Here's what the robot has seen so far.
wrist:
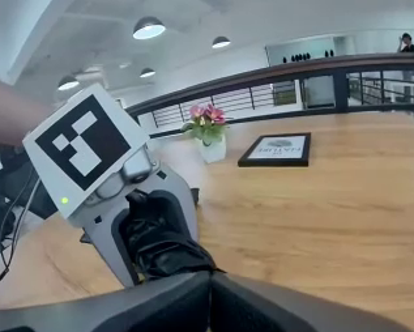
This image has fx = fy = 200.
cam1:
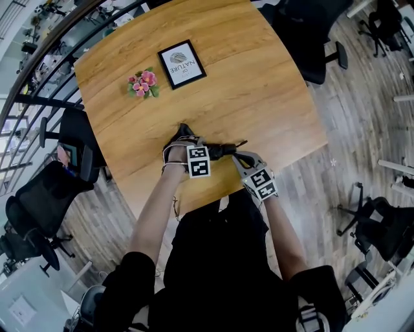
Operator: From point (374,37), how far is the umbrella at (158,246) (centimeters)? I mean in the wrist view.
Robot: About 724.7cm apart.
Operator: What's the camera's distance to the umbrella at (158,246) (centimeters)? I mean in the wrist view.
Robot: Roughly 17.1cm.
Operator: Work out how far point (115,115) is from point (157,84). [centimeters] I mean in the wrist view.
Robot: They're about 723.5cm apart.
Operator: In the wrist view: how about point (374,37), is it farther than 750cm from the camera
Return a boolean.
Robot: False
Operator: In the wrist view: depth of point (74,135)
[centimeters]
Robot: Depth: 12.1cm.
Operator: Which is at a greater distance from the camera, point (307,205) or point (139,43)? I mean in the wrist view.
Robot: Probably point (139,43).
